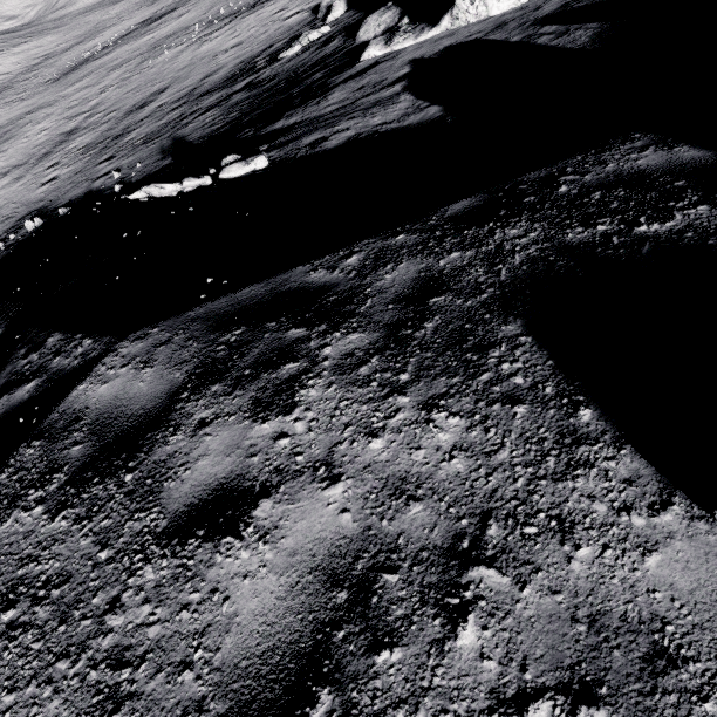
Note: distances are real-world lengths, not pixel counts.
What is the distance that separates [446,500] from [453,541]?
21 cm

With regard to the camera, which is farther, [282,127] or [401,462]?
[282,127]

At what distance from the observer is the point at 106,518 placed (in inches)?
100

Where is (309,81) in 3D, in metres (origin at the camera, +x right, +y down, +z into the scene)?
(-1.94, -11.06, 15.03)

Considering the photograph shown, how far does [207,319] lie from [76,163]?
90.4 feet

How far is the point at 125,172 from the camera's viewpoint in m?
17.0

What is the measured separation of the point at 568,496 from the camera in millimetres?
1937

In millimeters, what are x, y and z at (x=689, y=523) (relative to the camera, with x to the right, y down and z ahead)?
(1528, 763, 1745)

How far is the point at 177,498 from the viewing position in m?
2.50

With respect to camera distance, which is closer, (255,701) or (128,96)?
(255,701)

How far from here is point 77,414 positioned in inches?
130

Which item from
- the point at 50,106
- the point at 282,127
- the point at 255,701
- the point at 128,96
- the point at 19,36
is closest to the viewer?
the point at 255,701

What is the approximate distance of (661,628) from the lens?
1550 mm

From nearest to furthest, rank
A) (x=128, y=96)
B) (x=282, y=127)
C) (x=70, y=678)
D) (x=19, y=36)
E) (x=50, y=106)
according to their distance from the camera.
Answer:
1. (x=70, y=678)
2. (x=282, y=127)
3. (x=128, y=96)
4. (x=50, y=106)
5. (x=19, y=36)

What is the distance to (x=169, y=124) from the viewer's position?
66.0ft

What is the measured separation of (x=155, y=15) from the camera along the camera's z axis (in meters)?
47.4

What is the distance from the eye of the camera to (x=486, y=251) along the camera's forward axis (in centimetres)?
354

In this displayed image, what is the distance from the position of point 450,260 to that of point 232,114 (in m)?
17.7

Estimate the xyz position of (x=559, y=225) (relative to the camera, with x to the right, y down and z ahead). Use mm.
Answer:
(1899, -1249, 3571)

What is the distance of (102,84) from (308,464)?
45.9 m

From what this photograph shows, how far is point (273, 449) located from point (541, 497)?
165cm

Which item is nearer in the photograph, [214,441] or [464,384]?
[464,384]

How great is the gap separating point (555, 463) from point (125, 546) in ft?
8.72
